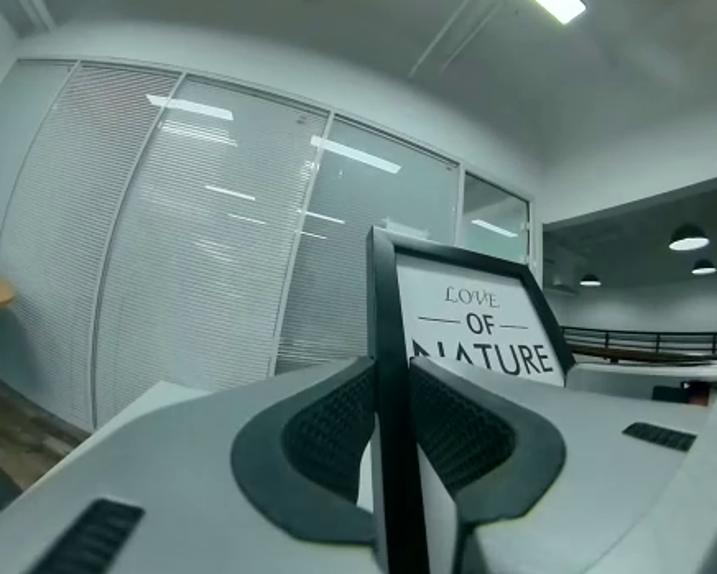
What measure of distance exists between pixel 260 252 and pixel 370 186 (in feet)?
2.754

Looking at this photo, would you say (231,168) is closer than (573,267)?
Yes

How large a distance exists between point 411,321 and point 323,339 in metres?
1.455

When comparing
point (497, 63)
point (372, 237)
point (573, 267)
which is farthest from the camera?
point (573, 267)

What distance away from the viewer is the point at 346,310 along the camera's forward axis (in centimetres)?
157.3

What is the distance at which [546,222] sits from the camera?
2.123m

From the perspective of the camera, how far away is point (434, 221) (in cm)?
175.6

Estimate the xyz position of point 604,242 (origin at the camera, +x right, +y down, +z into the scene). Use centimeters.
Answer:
(635.2, -88.6, 458.9)

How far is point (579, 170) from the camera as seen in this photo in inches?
69.41

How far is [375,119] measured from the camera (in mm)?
1598

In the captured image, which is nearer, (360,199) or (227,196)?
(227,196)

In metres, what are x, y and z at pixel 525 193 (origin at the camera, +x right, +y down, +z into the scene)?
(1.713, -0.921, 2.078)

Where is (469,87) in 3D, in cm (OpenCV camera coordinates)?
(110.1, -199.7, 184.9)

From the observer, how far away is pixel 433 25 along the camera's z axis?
151.1cm

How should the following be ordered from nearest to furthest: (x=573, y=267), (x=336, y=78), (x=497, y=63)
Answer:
(x=336, y=78)
(x=497, y=63)
(x=573, y=267)

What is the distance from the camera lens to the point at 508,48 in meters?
1.528

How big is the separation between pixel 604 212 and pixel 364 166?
225.6 centimetres

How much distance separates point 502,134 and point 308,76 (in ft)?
6.512

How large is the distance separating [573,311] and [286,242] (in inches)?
296.43

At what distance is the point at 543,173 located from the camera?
2.188 meters

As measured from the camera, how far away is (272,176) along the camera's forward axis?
4.642 feet

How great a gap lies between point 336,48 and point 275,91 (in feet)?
2.384

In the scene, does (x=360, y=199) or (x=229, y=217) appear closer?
(x=229, y=217)
